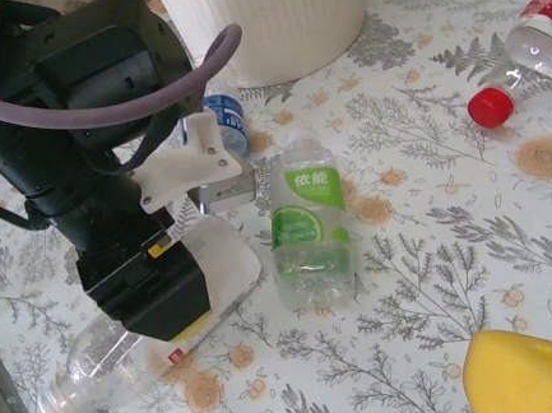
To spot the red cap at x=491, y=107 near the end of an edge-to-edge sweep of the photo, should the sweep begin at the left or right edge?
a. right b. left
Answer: b
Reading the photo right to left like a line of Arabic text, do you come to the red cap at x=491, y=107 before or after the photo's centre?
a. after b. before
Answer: b
